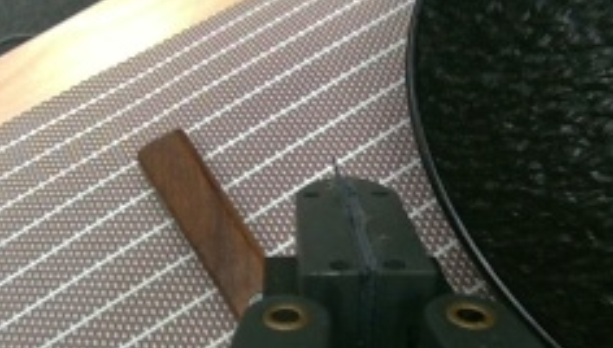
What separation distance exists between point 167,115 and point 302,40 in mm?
53

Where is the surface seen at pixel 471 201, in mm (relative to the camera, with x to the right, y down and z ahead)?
(39, 7, 135)

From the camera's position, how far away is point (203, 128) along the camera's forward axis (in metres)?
0.184

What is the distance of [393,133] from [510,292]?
66mm

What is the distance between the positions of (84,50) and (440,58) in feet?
0.492

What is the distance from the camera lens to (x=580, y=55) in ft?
0.522

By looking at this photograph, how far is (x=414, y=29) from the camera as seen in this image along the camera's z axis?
0.159 meters

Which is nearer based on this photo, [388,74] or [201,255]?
[201,255]

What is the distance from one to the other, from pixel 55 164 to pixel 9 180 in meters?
0.017

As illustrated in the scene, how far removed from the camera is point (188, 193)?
0.164 meters

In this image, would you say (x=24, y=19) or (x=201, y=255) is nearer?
(x=201, y=255)

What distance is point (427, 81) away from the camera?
153mm

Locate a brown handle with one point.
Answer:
(193, 209)

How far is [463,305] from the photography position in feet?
0.229

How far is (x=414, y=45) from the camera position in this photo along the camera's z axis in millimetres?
156

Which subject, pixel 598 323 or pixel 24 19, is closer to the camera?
pixel 598 323

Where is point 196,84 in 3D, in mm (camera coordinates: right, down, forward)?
(-38, -31, 194)

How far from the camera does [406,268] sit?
0.071 m
